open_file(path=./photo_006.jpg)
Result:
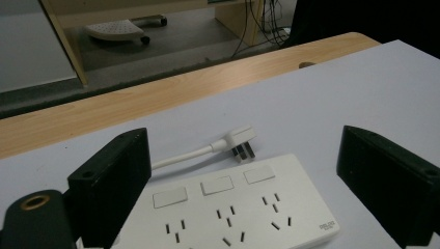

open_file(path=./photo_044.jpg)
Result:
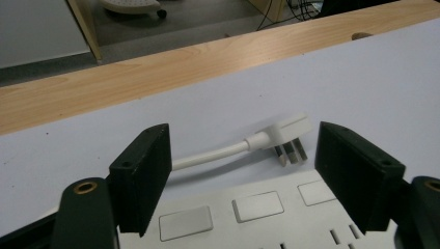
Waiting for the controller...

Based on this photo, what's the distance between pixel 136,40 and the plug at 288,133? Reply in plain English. The vector from pixel 136,40 to the plug at 288,133 has a length of 148.4 cm.
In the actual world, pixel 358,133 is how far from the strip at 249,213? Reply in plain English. Measured point to point, pixel 358,133 and the strip at 249,213 are 14.1 cm apart.
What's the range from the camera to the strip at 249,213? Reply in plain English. In this image, the depth of the strip at 249,213 is roughly 13.4 cm.
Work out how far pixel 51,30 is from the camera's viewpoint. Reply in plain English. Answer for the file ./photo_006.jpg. Pixel 51,30 sits 107.1 cm from the camera.
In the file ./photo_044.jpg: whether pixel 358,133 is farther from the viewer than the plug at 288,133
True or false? true
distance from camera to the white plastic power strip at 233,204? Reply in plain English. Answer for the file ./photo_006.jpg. Seen from the camera, the white plastic power strip at 233,204 lies at a depth of 20.3 cm.
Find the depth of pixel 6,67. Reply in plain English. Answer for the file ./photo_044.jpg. The distance between the lens and pixel 6,67 is 114.8 cm.
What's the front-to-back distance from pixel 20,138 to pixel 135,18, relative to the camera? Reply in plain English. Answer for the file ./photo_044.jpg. Subtracting the depth of pixel 20,138 from that of pixel 135,18 gives 139.9 cm.
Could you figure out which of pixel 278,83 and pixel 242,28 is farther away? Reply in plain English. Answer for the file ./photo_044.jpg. Of the two, pixel 278,83 and pixel 242,28, the farther is pixel 242,28.
